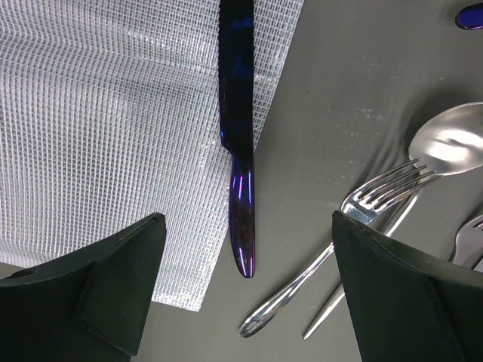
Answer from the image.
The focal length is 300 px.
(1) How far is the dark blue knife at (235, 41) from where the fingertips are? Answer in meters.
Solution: Distance from the claw tips to the dark blue knife at (235, 41) is estimated at 0.092 m.
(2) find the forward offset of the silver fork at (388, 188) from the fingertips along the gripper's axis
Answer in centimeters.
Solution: Counting only the direction the gripper points, the silver fork at (388, 188) is ahead of the jaw tips by 3.7 cm.
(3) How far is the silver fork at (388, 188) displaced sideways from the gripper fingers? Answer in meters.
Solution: I need to move sideways to line up with the silver fork at (388, 188), and the move is 0.090 m to the right.
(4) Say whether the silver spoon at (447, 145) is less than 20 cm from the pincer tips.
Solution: yes
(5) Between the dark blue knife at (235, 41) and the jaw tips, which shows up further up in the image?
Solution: The dark blue knife at (235, 41) is further up in the image.
